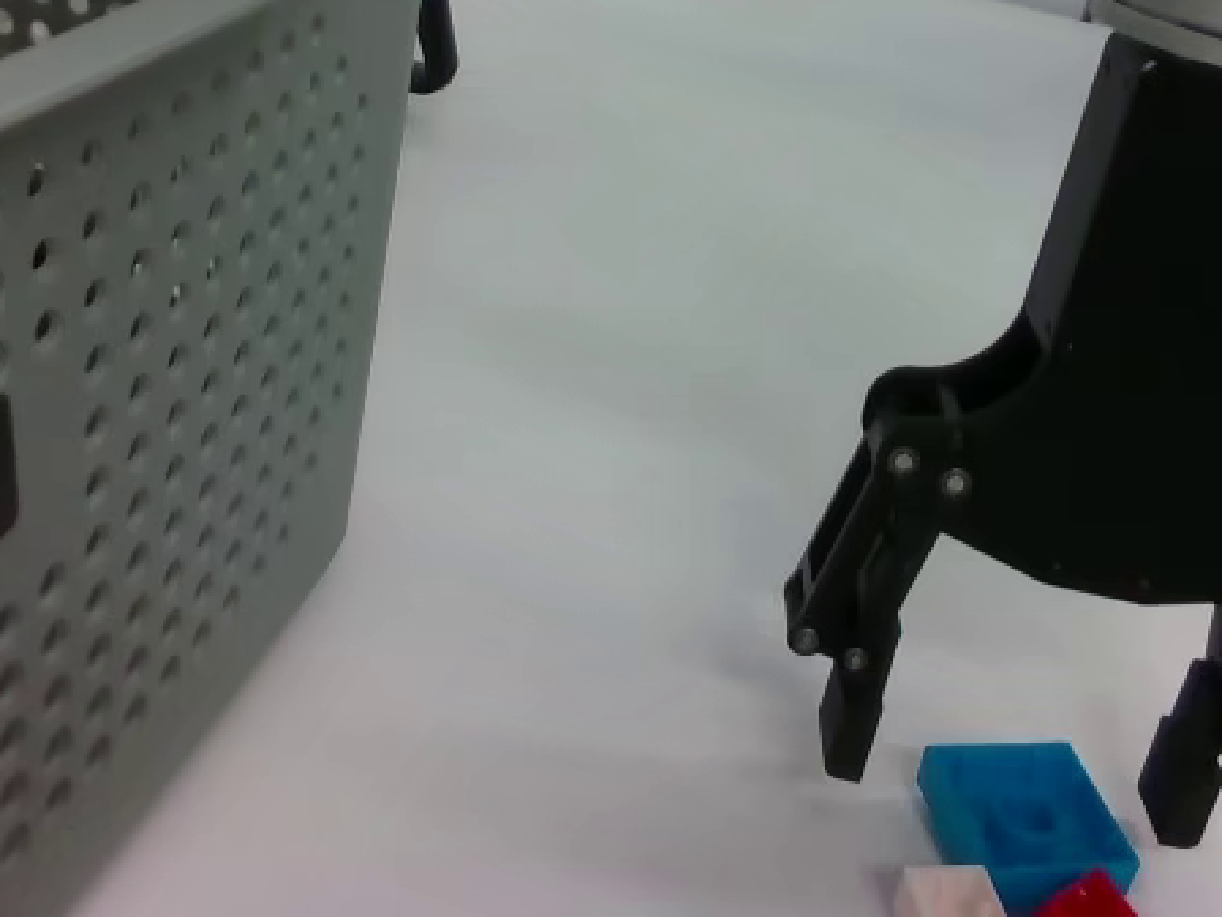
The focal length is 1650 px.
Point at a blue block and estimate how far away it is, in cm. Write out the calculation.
Location: (1021, 809)
Edges: (937, 841), (1101, 800)
Size in the image = sqrt((1101 - 937)^2 + (841 - 800)^2) = 169 px
Real size ≈ 3.3 cm
Distance = focal length * real size / size in the image = 1650 * 3.3 / 169 = 32.2 cm
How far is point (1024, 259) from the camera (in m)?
0.546
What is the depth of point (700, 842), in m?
0.307
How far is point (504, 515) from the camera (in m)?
0.385
